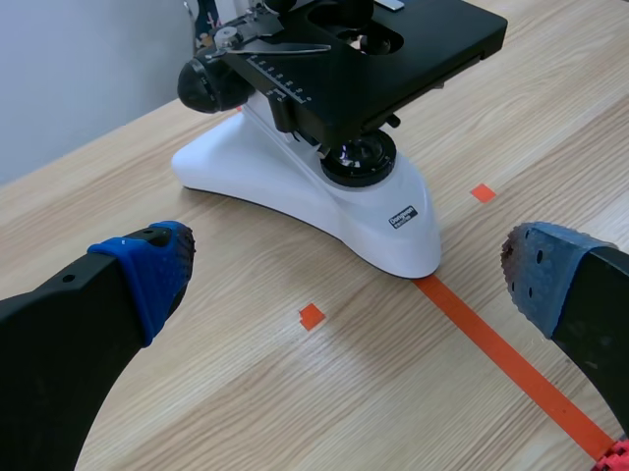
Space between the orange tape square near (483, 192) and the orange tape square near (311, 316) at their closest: 0.19 m
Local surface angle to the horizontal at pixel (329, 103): 3 deg
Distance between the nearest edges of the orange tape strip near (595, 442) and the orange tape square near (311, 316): 0.08 m
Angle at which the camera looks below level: 55 deg
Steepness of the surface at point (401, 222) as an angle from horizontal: 23 deg
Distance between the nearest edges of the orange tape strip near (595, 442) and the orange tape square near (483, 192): 0.10 m
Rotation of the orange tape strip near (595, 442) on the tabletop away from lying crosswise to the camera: 54 deg
